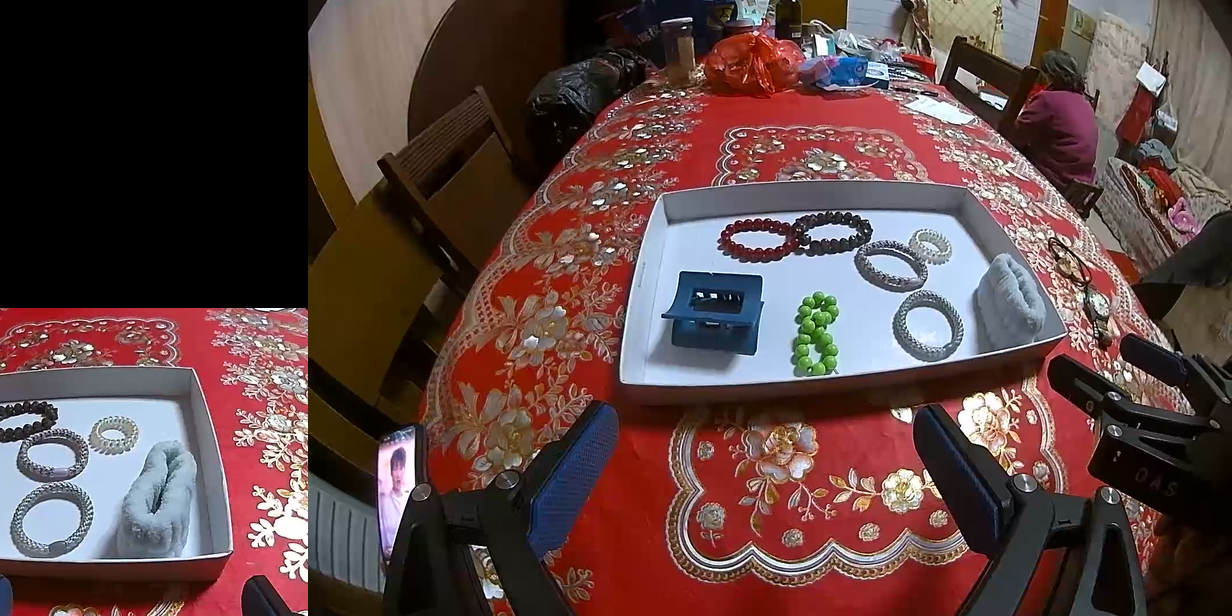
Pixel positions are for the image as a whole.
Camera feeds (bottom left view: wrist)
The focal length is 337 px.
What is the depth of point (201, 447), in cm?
27.7
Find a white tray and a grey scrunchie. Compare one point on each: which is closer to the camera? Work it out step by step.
White tray: at (220, 480), depth ≈ 21.7 cm
Grey scrunchie: at (163, 499), depth ≈ 19.3 cm
Comparison: 19.3 < 21.7
Closer to the camera: grey scrunchie
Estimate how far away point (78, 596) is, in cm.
20.6
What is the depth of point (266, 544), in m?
0.221
